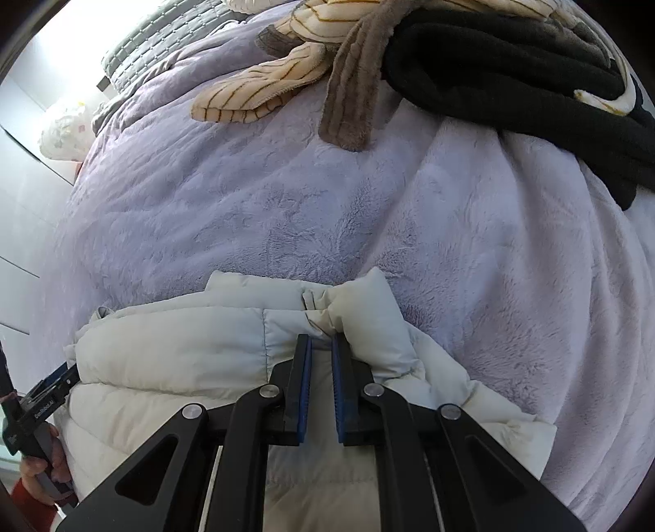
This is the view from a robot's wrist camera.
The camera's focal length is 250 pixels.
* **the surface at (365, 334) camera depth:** 9.9 centimetres
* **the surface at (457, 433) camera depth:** 5.4 centimetres
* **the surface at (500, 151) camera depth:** 13.3 centimetres
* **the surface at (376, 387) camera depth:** 7.7 centimetres
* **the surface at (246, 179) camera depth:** 21.7 centimetres
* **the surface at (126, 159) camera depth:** 43.2 centimetres
